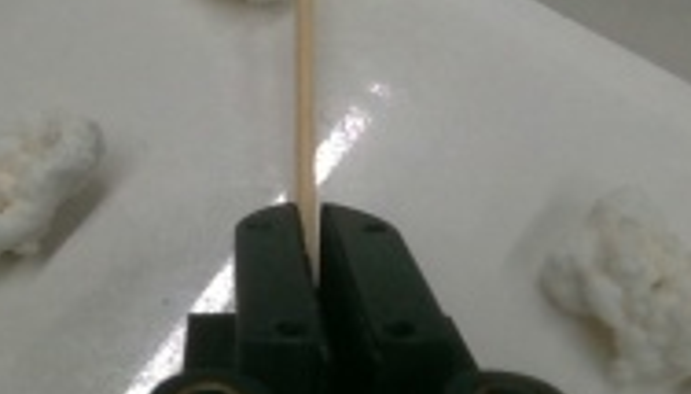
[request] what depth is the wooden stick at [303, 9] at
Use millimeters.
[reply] 136 mm
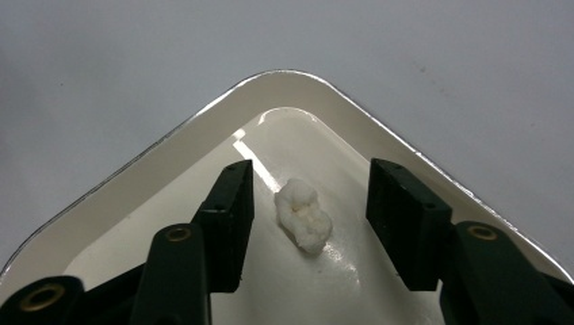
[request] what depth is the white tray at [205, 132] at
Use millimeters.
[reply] 127 mm
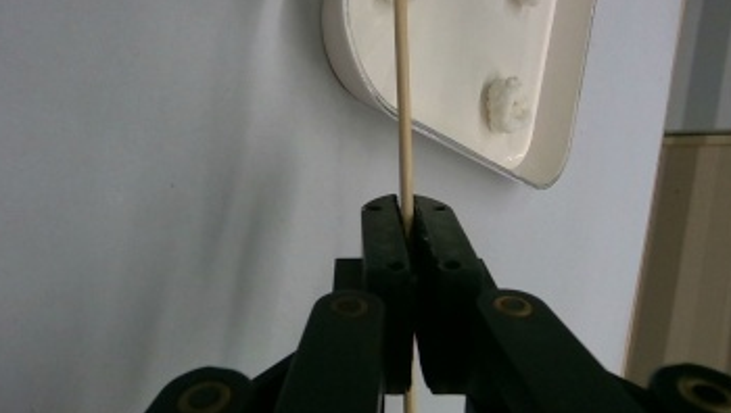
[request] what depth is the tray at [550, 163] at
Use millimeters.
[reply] 215 mm
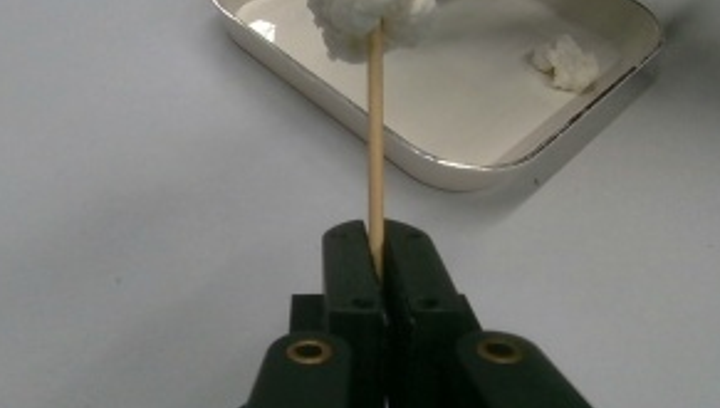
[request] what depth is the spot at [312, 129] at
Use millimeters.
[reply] 197 mm
